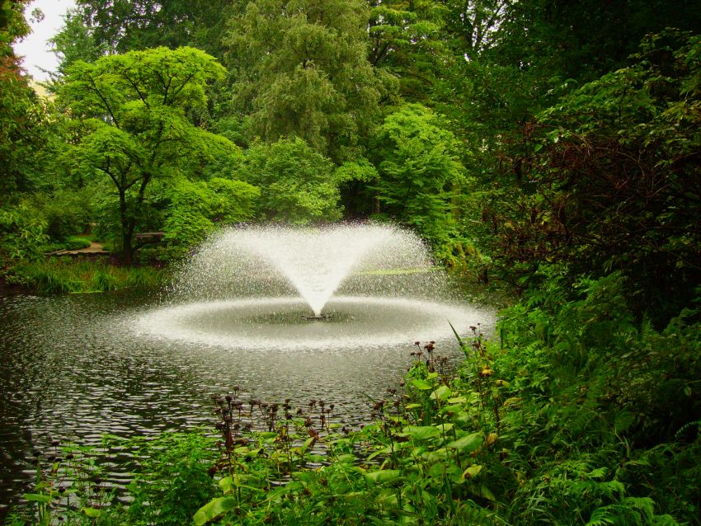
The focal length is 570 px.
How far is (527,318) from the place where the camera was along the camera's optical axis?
6.64 metres

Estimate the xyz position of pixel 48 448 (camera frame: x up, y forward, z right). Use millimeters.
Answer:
(-2031, 6262, -3315)

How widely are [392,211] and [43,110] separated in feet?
79.8

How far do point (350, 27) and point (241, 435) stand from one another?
25.5 meters

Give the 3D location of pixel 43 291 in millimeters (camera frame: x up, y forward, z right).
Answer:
(-978, 19625, -10561)

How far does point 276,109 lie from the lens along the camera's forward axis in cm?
2695

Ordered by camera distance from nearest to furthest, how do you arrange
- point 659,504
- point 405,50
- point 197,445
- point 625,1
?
1. point 659,504
2. point 197,445
3. point 625,1
4. point 405,50

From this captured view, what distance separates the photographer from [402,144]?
96.1 feet

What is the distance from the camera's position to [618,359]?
11.1 feet

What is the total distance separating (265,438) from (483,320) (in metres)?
10.3

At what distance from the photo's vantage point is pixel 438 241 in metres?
30.5

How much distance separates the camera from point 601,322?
13.3 ft

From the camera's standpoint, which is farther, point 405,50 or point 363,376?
point 405,50

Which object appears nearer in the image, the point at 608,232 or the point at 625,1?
the point at 608,232

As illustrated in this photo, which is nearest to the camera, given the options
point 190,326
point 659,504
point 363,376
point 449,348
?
point 659,504

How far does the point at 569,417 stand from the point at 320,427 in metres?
3.64

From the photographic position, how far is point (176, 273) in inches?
942

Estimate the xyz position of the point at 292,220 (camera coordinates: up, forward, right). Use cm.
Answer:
(196, 2630, -268)

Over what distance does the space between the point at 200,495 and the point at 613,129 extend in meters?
3.60

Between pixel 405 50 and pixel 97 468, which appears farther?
pixel 405 50

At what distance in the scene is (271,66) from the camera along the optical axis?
27.8m

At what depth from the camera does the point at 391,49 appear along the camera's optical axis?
3512 centimetres

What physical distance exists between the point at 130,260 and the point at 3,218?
12.7 m
